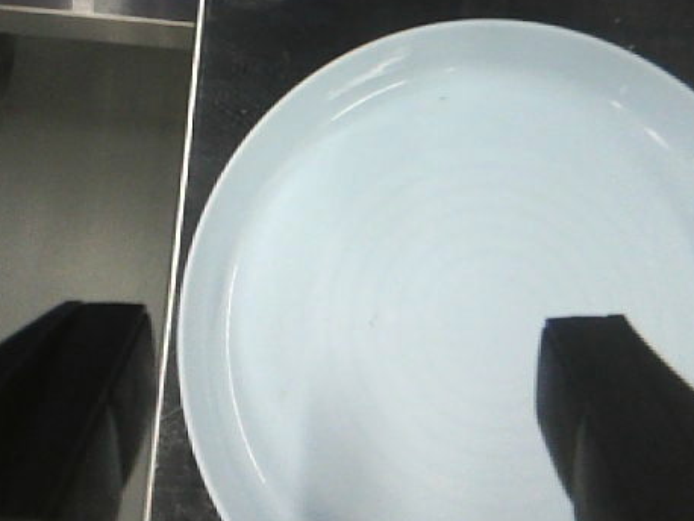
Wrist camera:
Question: Give me the range from the camera to pixel (241, 190).
Answer: roughly 8.4 inches

Question: Give me the range from the camera to pixel (526, 149).
Answer: roughly 9.0 inches

Question: Give me the range from the camera to pixel (353, 385).
Answer: roughly 8.5 inches

Question: Give me the range from the camera to pixel (112, 459).
Answer: roughly 3.9 inches

